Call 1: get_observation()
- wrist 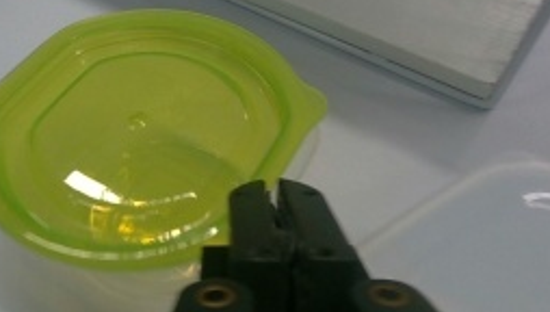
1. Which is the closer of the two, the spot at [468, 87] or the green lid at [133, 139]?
The green lid at [133, 139].
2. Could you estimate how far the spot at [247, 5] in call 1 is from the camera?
278 millimetres.
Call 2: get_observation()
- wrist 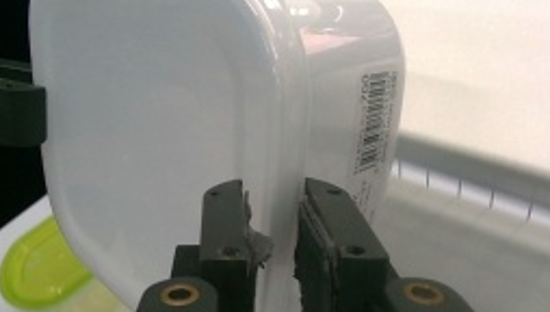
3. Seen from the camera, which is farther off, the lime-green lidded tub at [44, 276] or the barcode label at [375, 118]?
The lime-green lidded tub.
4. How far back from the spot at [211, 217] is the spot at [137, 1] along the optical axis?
54 millimetres.
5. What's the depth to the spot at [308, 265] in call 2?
89 millimetres.
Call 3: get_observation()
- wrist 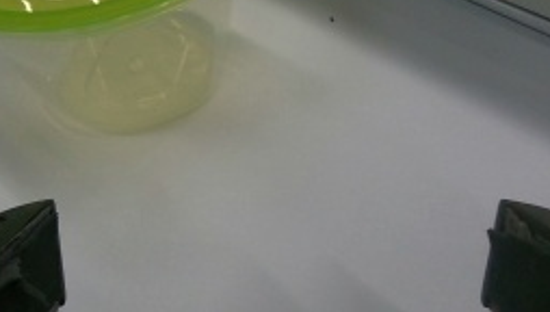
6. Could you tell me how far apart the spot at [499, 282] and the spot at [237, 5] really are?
164 millimetres.
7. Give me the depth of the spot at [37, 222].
75 millimetres.
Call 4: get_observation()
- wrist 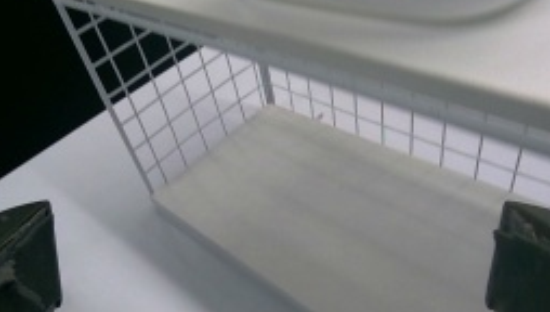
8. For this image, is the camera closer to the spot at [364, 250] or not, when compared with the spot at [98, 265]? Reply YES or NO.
YES.
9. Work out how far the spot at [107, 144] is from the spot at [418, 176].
318 millimetres.
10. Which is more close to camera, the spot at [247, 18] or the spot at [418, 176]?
The spot at [247, 18].
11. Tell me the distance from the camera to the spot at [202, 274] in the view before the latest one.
142 millimetres.
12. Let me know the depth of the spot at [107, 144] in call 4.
494 millimetres.
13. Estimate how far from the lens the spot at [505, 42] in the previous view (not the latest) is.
192 millimetres.
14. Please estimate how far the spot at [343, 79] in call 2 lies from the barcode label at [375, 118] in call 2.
26 millimetres.
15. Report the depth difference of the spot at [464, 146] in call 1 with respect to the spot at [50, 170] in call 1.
61 millimetres.
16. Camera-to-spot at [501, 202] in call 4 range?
329 millimetres.
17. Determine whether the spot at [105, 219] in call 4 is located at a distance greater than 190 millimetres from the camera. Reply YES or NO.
YES.
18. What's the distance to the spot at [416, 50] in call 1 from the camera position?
242 millimetres.
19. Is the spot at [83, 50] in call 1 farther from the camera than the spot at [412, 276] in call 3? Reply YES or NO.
YES.
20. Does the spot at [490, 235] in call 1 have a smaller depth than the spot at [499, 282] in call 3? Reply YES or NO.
NO.
